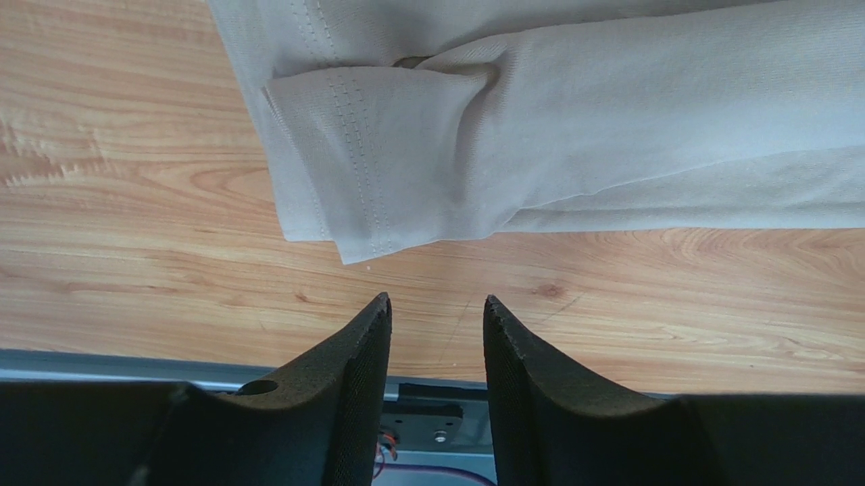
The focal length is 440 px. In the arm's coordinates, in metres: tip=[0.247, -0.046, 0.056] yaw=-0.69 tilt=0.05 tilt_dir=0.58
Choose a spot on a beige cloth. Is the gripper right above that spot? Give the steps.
Beige cloth: pixel (596, 122)
Spot straight below the gripper: (436, 231)
Error right in the image ≈ 0.056 m
Error up in the image ≈ 0.040 m
Image right, in the arm's axes = (cos(yaw), sin(yaw)) = (cos(-0.69), sin(-0.69)) = (0.771, -0.637)
Image up, in the arm's axes = (-sin(yaw), cos(yaw)) = (0.637, 0.771)
Move = error right × image right + error up × image up = 0.056 × (0.771, -0.637) + 0.040 × (0.637, 0.771) = (0.069, -0.005) m
Target = tip + move = (0.247, -0.046) + (0.069, -0.005) = (0.316, -0.051) m
Distance to move = √(0.069² + (-0.005)²) = 0.069 m
Lined up (within 0.02 m)? 0.069 ≥ 0.02, so no
